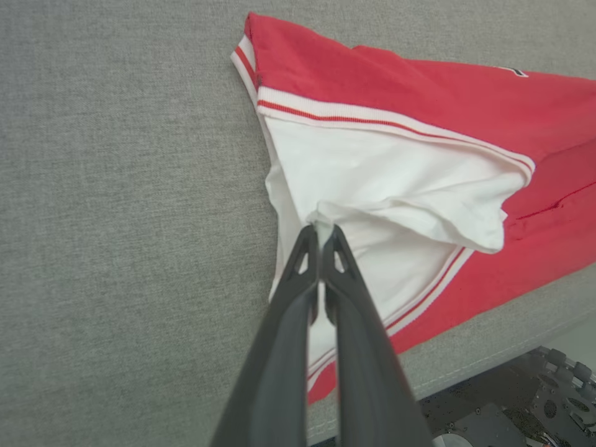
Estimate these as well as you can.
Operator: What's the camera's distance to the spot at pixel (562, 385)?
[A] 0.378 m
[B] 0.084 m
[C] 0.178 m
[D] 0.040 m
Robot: [A] 0.378 m
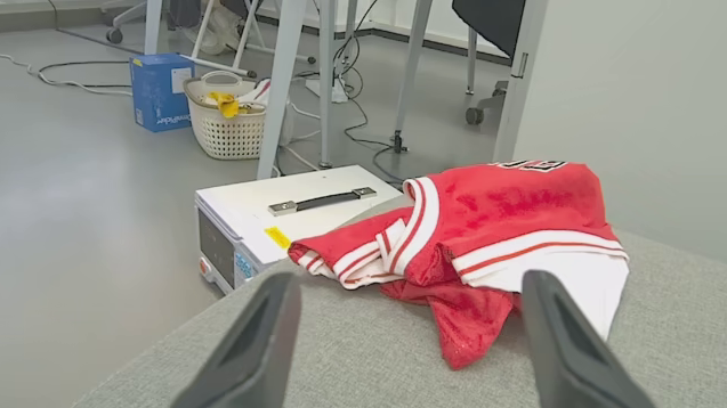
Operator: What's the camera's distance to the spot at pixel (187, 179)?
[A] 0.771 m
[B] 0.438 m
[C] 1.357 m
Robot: [C] 1.357 m
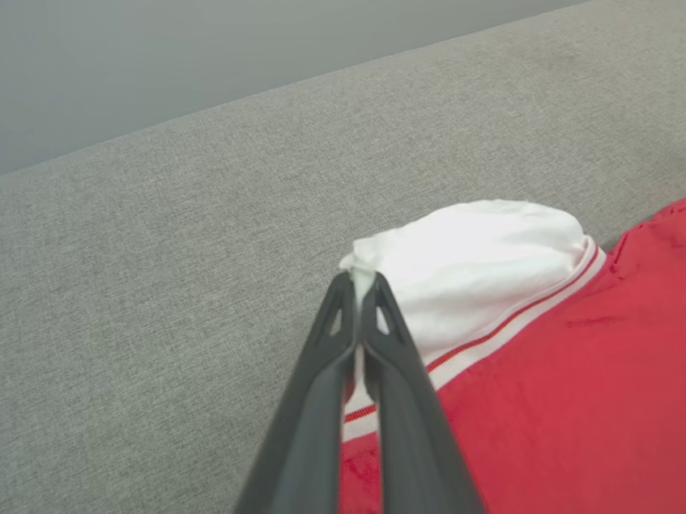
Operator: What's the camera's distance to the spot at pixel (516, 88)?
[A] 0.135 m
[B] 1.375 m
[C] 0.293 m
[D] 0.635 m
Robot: [C] 0.293 m
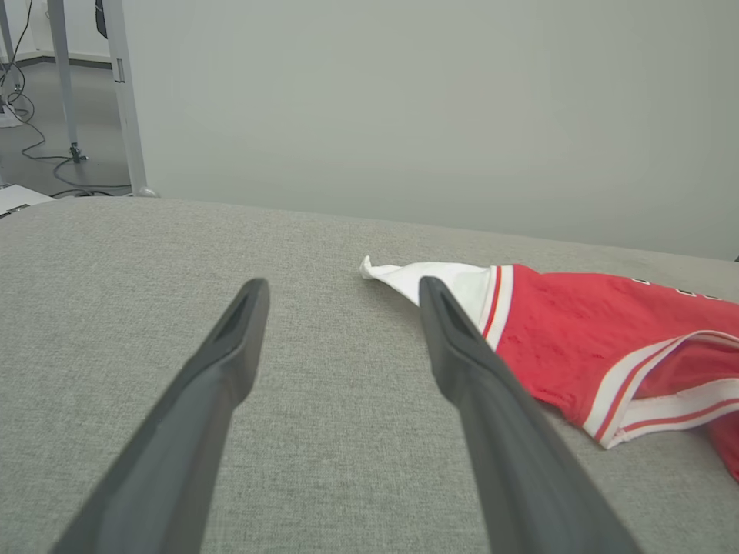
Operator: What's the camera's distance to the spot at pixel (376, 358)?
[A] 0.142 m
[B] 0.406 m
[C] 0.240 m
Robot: [C] 0.240 m
